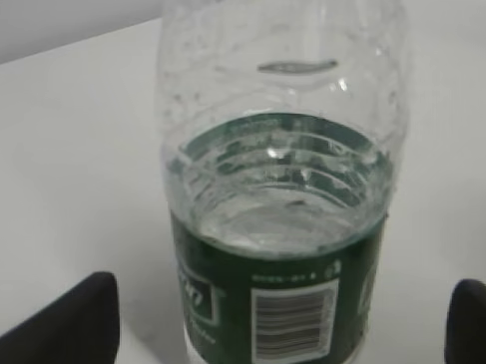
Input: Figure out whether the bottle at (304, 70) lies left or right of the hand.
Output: right
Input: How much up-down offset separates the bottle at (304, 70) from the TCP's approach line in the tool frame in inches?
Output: 0.4 in up
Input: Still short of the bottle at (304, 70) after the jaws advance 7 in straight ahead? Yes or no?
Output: yes
